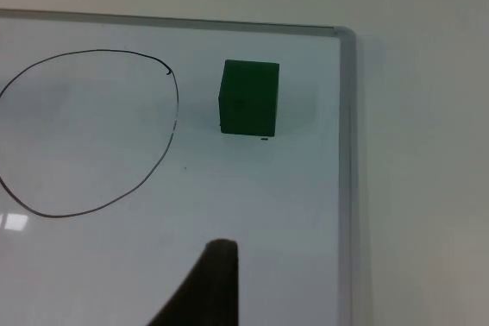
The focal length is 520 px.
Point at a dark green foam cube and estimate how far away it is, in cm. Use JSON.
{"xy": [247, 97], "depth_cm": 45.3}
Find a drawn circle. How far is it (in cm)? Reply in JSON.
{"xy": [81, 127], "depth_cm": 49.8}
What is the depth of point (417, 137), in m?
0.490
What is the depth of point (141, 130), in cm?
49.5
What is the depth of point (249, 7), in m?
0.627
